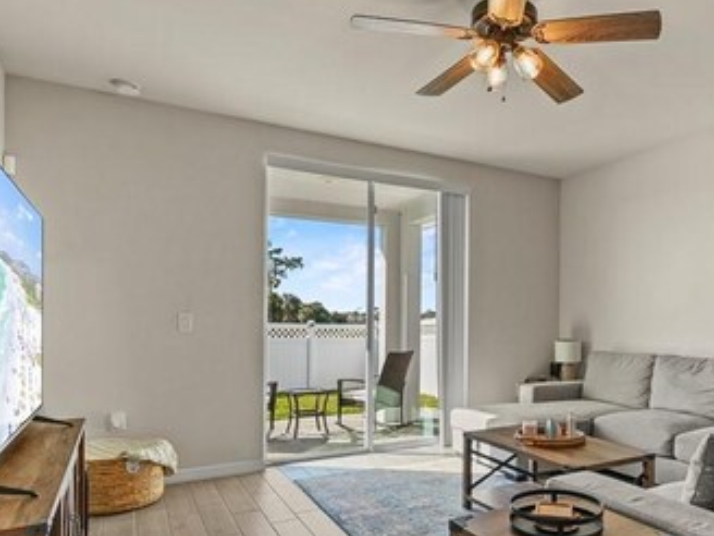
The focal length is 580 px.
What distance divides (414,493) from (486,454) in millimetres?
679

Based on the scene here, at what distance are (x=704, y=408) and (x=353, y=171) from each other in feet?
10.6

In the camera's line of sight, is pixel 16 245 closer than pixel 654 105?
Yes

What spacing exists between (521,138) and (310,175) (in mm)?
1700

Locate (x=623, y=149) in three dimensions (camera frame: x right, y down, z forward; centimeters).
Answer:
(226, -100, 467)

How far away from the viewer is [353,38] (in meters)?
3.17

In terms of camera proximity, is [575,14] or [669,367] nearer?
[575,14]

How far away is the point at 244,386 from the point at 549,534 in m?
3.31

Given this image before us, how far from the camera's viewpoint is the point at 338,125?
4.52m

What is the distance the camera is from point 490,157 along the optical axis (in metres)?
5.11

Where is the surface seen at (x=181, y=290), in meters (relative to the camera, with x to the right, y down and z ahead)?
(-1.14, 0.19, 4.33)

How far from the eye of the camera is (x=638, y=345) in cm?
459

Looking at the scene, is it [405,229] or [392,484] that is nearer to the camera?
[392,484]

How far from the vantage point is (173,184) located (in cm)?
438

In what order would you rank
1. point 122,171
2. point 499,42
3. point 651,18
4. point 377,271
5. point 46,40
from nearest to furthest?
point 651,18, point 499,42, point 46,40, point 122,171, point 377,271

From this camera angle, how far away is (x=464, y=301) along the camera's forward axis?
17.1 feet

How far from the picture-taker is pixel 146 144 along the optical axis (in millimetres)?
4352

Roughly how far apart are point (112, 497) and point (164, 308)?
1.27 meters

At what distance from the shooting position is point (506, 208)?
544 cm

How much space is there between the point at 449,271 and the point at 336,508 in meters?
2.51

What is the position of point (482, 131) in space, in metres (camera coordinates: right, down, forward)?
(0.98, -1.02, 4.44)

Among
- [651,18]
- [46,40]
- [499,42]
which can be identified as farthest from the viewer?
[46,40]

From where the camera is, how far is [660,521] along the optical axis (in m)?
1.40
